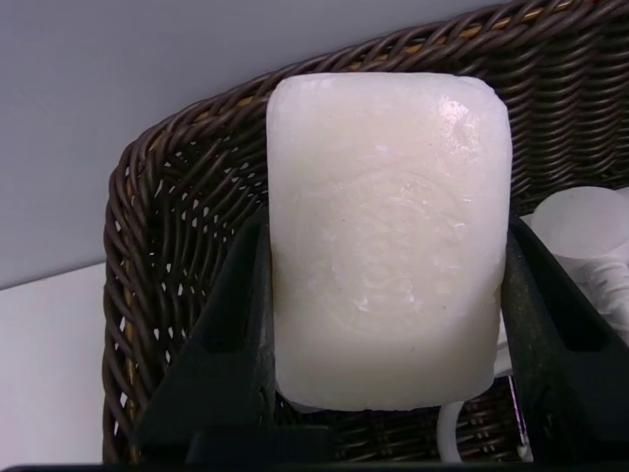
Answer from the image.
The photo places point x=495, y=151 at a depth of 0.097 metres.
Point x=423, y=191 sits 0.097 metres from the camera.
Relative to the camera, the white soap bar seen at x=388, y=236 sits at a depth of 0.099 metres.
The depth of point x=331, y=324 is 0.105 metres.
